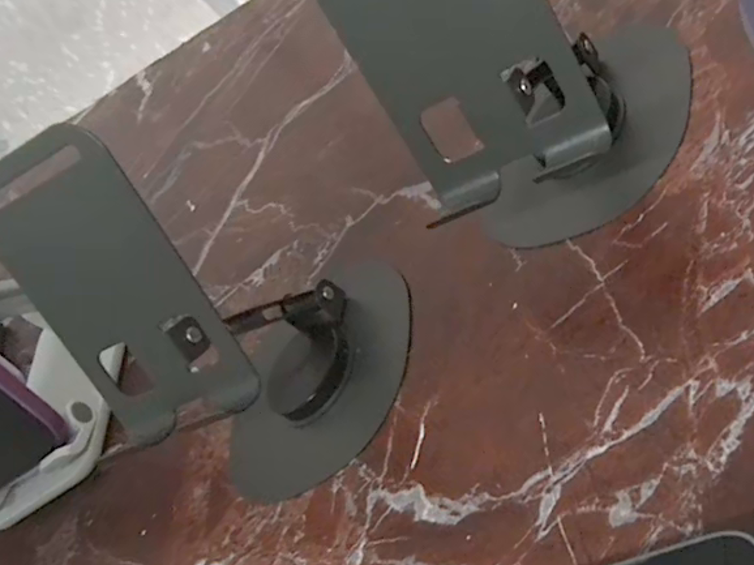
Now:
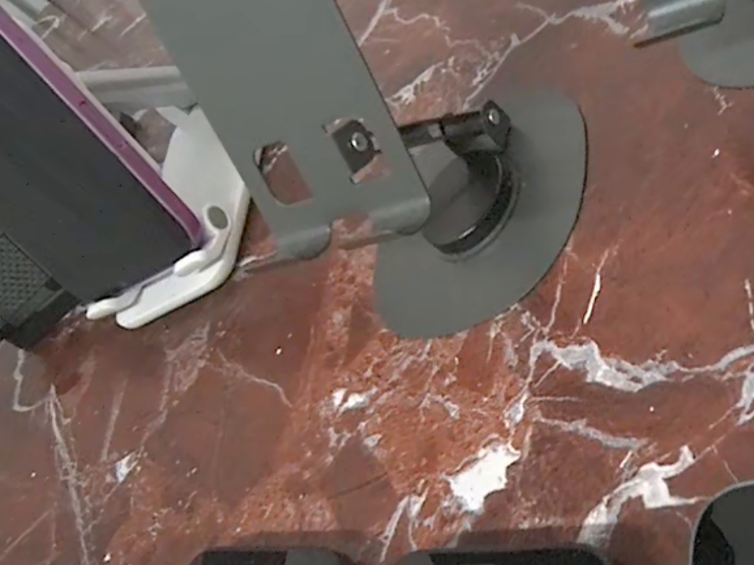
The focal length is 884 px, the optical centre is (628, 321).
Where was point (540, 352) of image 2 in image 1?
[375, 500]
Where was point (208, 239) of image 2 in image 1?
[73, 434]
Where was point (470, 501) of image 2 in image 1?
out of view
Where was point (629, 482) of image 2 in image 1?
out of view
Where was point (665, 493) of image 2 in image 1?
out of view
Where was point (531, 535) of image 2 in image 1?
out of view
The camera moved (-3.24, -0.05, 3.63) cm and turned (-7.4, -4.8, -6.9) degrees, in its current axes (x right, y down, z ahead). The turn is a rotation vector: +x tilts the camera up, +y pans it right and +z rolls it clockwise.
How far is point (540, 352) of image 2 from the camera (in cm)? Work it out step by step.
Match in image 1: (375, 500)
Lens distortion: small, but non-square pixels can throw off triangulation
Depth by eye ≈ 23.7 cm
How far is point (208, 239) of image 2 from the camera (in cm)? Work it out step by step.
Match in image 1: (73, 434)
Lens distortion: small, but non-square pixels can throw off triangulation
Depth by eye ≈ 33.2 cm
